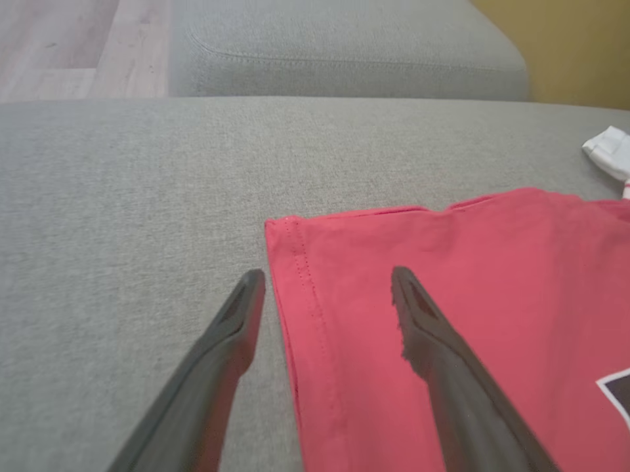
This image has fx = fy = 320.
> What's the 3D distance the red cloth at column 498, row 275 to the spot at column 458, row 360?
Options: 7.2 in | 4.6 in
4.6 in
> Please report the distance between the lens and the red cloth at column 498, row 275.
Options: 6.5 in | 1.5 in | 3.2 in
6.5 in
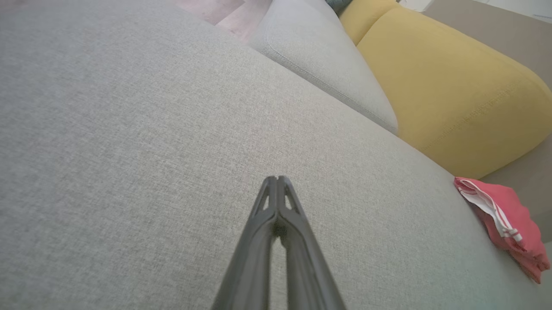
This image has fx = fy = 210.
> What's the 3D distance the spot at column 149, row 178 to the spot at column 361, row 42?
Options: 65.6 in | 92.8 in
65.6 in
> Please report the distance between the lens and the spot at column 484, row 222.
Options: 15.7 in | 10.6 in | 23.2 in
15.7 in
